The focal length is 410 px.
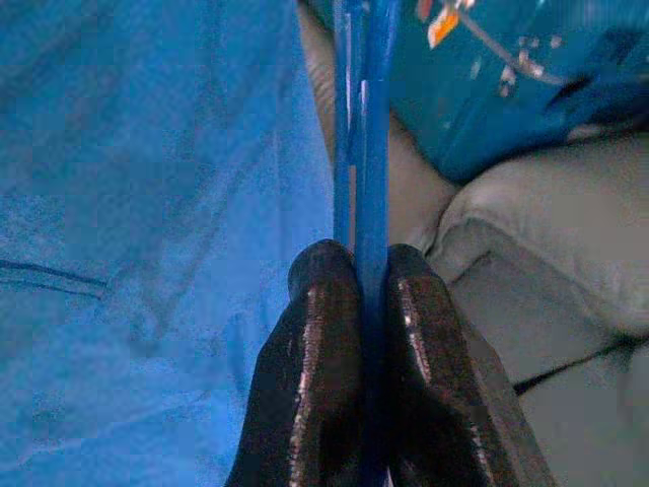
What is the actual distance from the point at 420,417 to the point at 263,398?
0.92 inches

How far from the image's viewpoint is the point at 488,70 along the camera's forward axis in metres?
0.396

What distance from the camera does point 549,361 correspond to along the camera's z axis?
16.43 inches

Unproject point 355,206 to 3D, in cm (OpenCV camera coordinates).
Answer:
(0.6, -0.6, 8.1)

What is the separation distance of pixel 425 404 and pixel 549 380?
17.52 inches

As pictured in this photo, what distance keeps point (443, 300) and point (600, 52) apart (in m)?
0.393

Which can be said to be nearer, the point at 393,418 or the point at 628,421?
the point at 393,418

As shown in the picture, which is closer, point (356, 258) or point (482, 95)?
point (356, 258)

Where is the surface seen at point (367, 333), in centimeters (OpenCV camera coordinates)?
(0.8, 1.7, 7.4)

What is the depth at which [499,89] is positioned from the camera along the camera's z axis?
0.394 meters

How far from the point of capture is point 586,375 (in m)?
0.383

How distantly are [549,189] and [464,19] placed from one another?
18.5 cm

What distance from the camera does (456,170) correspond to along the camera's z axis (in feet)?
1.539

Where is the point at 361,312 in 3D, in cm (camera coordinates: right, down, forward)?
(0.7, 1.3, 7.4)

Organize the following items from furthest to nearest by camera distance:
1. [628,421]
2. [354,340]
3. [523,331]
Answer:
[523,331] > [628,421] > [354,340]

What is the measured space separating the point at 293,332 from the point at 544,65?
39.5 cm

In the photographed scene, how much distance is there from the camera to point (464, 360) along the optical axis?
61 mm

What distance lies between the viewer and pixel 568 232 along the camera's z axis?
36.3cm

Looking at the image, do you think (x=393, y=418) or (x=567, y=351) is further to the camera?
(x=567, y=351)

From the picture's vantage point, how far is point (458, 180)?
47.5 centimetres

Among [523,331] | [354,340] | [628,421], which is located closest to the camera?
[354,340]

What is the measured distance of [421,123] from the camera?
494 mm

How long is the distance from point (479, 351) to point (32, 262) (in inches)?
6.24
